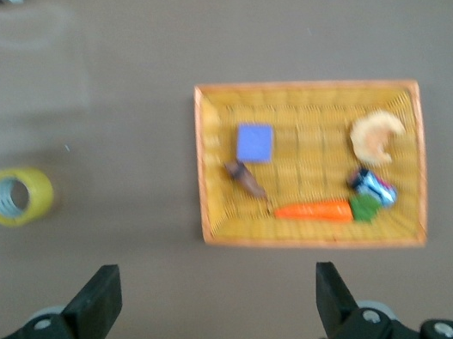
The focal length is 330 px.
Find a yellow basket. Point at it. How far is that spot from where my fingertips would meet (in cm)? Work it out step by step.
Where the fingertips would meet: pixel (219, 268), depth ~ 16.4 cm
Yellow basket: pixel (309, 236), depth ~ 59.8 cm
Ahead = object depth - fingertip depth = 59.8 - 16.4 = 43.4 cm
Right of the fingertips ~ 13.2 cm
Down from the fingertips ~ 10.1 cm
Straight-line distance = sqrt(ahead**2 + right**2 + down**2) = sqrt(43.4**2 + 13.2**2 + 10.1**2) = 46.5 cm
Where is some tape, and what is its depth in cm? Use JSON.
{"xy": [17, 195], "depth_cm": 68.3}
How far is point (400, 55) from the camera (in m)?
0.633
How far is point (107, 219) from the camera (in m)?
0.672
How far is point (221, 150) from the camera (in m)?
0.647
